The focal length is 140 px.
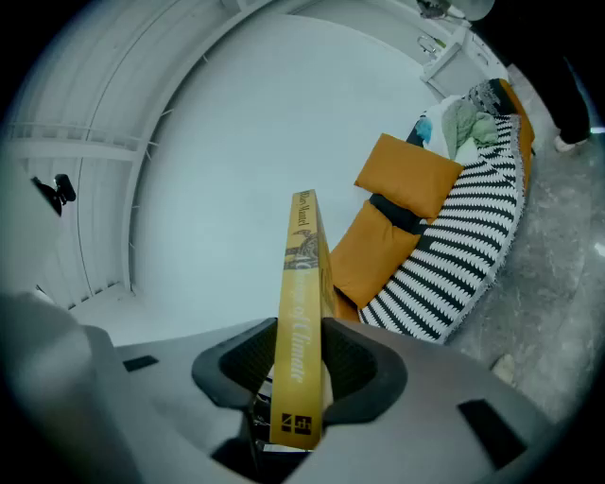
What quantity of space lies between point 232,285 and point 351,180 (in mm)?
1235

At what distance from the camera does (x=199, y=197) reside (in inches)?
37.79

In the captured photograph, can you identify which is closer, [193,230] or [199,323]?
[193,230]

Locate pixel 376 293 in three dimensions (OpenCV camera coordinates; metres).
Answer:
(0.399, 0.281, 0.707)

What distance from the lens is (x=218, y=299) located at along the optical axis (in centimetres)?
121.8

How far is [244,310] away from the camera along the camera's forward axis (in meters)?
1.22

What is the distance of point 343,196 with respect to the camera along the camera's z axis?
0.86m

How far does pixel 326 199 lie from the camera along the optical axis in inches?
34.91

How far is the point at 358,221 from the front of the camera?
768 mm

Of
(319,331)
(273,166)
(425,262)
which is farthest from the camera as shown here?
(273,166)

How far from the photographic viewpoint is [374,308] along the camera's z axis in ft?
2.11

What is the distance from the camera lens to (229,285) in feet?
3.77

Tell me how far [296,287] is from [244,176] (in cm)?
99.4

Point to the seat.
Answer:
(463,247)

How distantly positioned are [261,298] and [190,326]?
1.27 metres

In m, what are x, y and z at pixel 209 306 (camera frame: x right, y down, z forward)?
(-0.993, 0.680, 1.269)

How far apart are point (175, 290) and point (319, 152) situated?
6.633ft

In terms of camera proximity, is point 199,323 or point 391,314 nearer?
point 391,314
